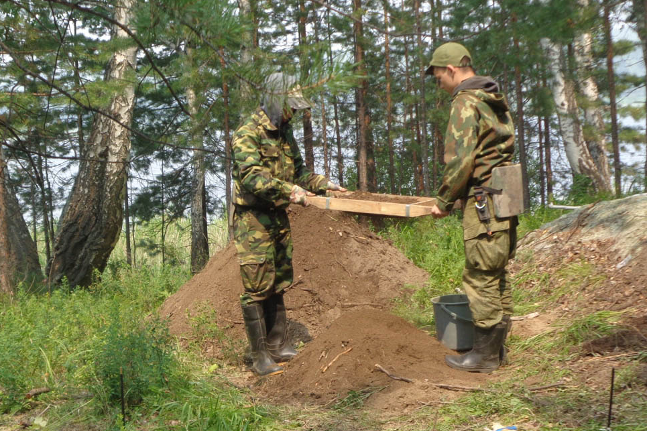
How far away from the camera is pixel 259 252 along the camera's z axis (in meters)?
5.11

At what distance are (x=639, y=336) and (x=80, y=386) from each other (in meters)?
4.26

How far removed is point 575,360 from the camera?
475 cm

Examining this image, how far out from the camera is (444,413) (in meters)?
3.99

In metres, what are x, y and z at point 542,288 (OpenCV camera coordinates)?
(2.18, 0.73, 6.33)

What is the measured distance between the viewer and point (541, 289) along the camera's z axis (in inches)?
249

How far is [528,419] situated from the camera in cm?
376

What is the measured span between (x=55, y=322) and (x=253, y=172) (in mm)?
2961

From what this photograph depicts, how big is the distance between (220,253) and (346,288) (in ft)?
5.40

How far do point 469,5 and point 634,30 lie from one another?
4006mm

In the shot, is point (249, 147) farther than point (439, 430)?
Yes

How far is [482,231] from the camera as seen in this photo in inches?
183

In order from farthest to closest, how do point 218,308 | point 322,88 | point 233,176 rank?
point 218,308
point 233,176
point 322,88

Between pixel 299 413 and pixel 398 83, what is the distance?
1655cm

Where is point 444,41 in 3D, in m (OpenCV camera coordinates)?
(0.53, -0.77, 2.73)

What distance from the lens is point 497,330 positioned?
15.5ft

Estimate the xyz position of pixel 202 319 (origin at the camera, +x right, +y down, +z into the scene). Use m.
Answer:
(-1.17, 1.01, 6.03)

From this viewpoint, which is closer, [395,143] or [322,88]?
[322,88]

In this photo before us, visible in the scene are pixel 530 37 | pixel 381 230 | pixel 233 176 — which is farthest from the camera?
pixel 381 230

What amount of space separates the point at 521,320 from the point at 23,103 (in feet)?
19.2

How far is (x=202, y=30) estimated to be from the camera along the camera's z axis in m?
2.70

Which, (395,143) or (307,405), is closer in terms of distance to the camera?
(307,405)

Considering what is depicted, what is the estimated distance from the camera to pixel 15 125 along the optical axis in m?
6.45
